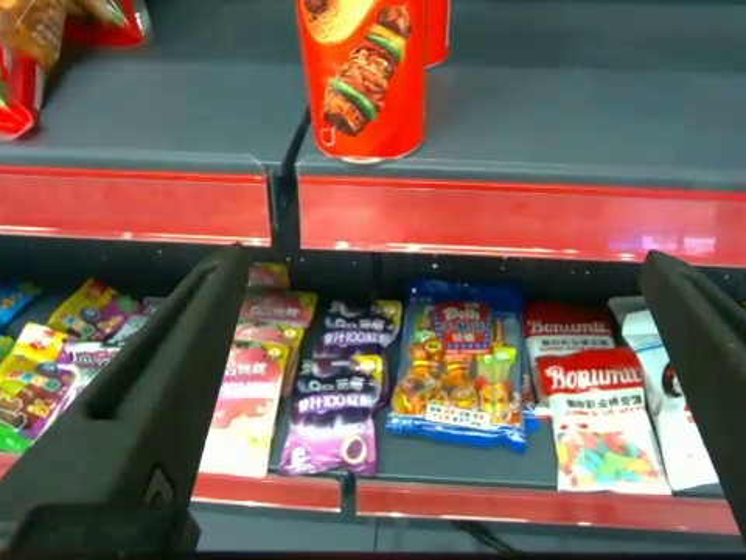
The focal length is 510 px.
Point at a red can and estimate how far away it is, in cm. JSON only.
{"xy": [364, 39], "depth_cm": 23.7}
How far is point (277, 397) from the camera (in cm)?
60.7
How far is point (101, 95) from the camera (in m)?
0.345
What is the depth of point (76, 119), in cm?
32.3
